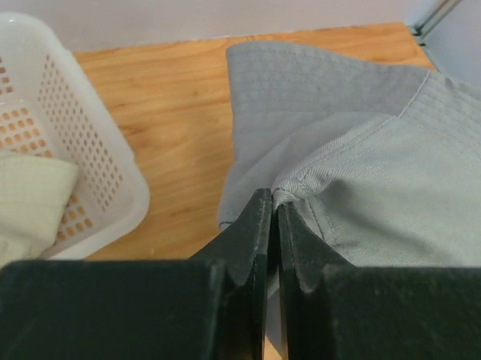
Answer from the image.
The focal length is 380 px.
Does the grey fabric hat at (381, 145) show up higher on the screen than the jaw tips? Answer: yes
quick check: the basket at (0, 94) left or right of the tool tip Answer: left
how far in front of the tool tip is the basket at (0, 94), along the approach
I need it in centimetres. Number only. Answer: 23.8
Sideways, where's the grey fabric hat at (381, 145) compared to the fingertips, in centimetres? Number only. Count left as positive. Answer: -4.4
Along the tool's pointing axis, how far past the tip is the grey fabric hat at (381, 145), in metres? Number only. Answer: 0.024
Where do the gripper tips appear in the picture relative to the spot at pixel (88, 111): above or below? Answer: below
